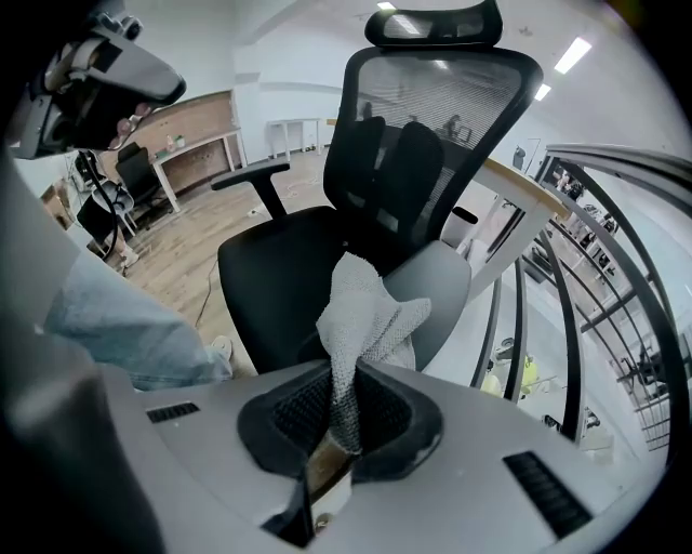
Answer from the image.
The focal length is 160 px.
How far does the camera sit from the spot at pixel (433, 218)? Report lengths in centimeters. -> 32.5 cm
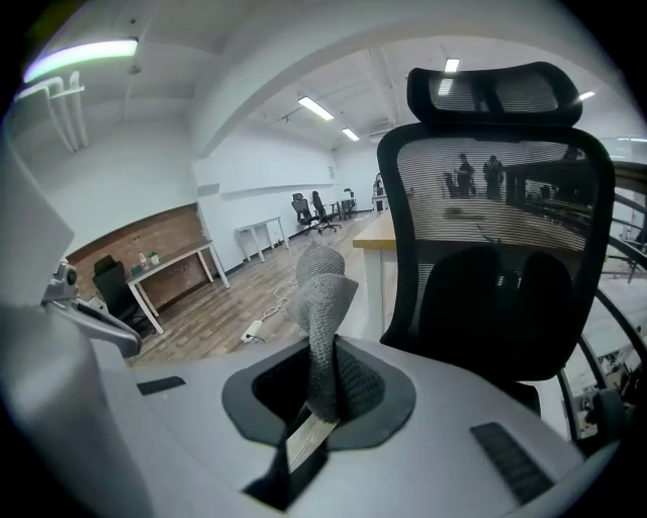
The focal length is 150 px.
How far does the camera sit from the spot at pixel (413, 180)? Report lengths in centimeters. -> 25.4 cm
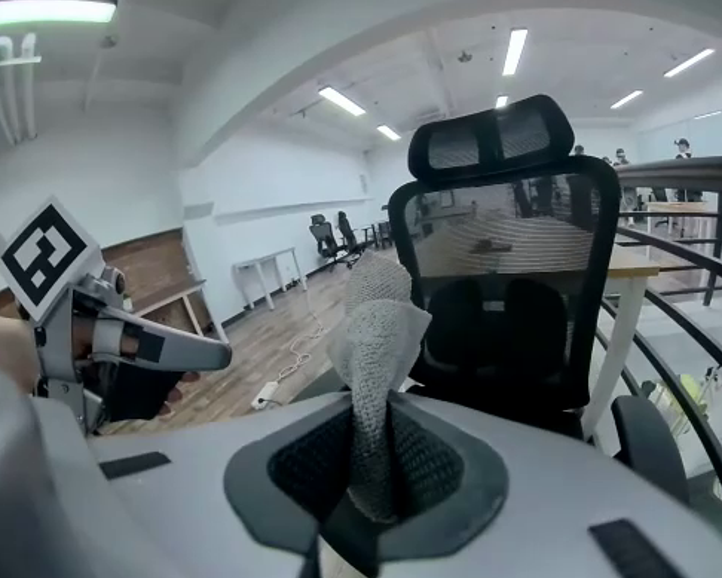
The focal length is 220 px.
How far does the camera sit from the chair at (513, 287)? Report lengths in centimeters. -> 41.1 cm
